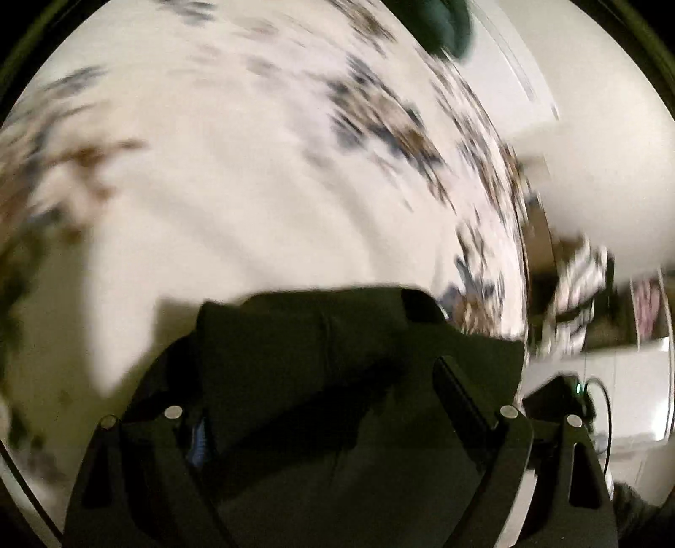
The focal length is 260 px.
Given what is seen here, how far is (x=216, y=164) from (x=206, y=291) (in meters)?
0.07

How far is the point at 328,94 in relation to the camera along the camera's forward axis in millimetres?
171

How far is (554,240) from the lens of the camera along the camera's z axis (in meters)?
1.51

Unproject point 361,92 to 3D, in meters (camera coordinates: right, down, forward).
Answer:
(0.023, -0.192, 0.202)

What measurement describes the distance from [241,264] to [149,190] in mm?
60

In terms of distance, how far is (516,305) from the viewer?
0.47 m

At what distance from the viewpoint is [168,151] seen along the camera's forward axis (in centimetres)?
9.4

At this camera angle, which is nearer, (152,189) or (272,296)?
(152,189)

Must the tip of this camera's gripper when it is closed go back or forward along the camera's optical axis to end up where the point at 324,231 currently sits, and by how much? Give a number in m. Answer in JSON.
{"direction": "forward", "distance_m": 0.025}

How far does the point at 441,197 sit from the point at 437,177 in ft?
0.09

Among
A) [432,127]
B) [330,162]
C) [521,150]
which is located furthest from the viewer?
[521,150]

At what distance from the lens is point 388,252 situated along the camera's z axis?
0.639 ft

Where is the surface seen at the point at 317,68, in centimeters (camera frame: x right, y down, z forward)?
(-1.8, -19.0, 16.6)

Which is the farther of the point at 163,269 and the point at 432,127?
the point at 432,127

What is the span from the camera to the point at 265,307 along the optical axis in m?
0.12

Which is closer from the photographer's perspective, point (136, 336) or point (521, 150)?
point (136, 336)

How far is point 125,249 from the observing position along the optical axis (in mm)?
81

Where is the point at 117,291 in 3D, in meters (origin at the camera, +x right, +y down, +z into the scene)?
(-0.091, 0.002, 0.078)

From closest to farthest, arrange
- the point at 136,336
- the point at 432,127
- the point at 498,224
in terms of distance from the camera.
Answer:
the point at 136,336, the point at 432,127, the point at 498,224

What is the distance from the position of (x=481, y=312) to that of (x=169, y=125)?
0.39 metres

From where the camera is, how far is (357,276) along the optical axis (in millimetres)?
170

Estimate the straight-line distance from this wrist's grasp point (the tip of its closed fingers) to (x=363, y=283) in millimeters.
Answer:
58

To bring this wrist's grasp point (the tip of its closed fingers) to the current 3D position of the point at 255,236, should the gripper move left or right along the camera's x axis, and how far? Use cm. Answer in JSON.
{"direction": "left", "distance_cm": 4.2}

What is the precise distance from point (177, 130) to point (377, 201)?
0.492ft

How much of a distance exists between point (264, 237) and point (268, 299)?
32 millimetres

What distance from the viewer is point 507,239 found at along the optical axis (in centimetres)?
49.9

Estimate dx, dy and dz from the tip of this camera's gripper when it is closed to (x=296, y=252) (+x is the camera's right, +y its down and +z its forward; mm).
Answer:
(-23, -53, 11)
